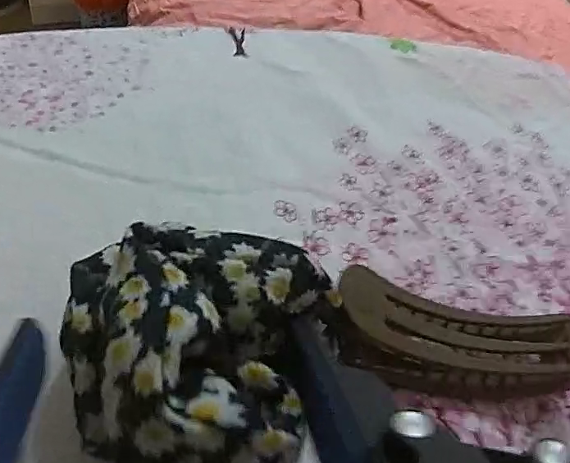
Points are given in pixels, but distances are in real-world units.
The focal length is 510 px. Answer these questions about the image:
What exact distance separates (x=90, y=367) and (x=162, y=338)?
0.69 inches

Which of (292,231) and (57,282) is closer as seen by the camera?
(57,282)

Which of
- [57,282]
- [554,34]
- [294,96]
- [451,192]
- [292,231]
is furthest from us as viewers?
[554,34]

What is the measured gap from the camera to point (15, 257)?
15.2 cm

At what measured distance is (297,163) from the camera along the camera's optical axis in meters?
0.210

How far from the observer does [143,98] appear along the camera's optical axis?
22.2 cm

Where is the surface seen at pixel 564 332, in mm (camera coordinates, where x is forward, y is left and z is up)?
(156, -100, -35)

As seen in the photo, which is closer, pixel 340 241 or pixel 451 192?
pixel 340 241

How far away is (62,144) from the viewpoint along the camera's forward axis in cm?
19.3

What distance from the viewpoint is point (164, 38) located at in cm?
26.3

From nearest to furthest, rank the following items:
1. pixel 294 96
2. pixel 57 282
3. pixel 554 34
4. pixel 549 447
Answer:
pixel 549 447, pixel 57 282, pixel 294 96, pixel 554 34

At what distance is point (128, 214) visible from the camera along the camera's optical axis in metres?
0.175

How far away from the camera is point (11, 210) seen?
16.5cm

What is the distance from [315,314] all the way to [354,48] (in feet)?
0.717

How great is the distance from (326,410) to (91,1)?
1597mm

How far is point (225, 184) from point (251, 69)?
0.089 m

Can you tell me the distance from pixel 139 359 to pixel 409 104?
21.7 cm

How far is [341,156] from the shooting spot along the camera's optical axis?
0.218 m

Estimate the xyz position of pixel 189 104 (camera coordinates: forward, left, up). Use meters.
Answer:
(0.224, 0.043, 0.058)

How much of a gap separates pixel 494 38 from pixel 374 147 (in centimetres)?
101.4

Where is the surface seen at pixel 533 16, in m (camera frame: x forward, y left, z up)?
(1.221, -0.739, 0.577)

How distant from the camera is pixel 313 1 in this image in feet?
3.116

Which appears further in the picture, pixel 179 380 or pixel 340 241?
pixel 340 241
